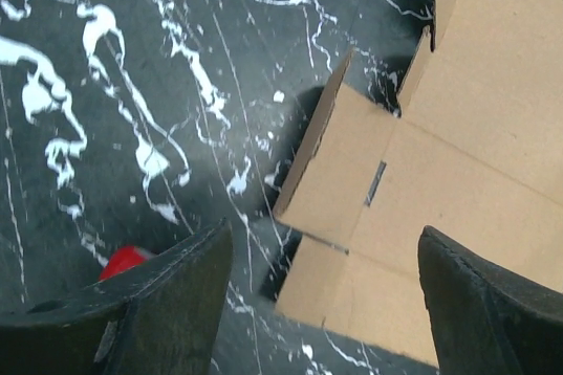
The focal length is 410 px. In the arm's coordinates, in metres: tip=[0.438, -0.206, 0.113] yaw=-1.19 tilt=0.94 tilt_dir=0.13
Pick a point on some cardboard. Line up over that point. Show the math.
Cardboard: pixel (529, 89)
Going straight down, the gripper lands at: (273, 220)
Gap right in the picture ~ 0.186 m
Gap up in the picture ~ 0.093 m
Picture right, in the arm's axes = (cos(yaw), sin(yaw)) = (cos(-1.19), sin(-1.19)) = (0.372, -0.928)
Picture up, in the arm's axes = (-sin(yaw), cos(yaw)) = (0.928, 0.372)
Move = gap right * picture right + gap up * picture up = 0.186 * (0.372, -0.928) + 0.093 * (0.928, 0.372) = (0.155, -0.138) m
New position = tip + move = (0.438, -0.206) + (0.155, -0.138) = (0.593, -0.344) m
Distance to move = sqrt(0.155**2 + (-0.138)**2) = 0.208 m
Lined up before the move (within 0.02 m)? 0.208 >= 0.02, so no
